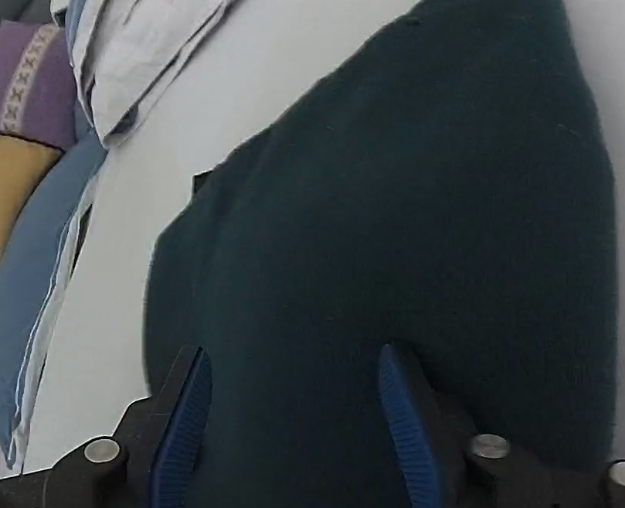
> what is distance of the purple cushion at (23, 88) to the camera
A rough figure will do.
118 cm
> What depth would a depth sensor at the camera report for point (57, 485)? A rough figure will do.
7 cm
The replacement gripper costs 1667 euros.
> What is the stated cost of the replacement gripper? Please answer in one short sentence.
The replacement gripper costs 1667 euros.
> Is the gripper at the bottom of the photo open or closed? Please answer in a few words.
The gripper is open.
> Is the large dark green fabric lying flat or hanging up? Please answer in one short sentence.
The dark green fabric is lying flat.
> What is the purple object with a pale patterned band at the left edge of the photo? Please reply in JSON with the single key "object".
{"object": "cushion"}
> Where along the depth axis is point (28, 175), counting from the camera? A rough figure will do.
117 cm
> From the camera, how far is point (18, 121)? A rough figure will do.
118 cm
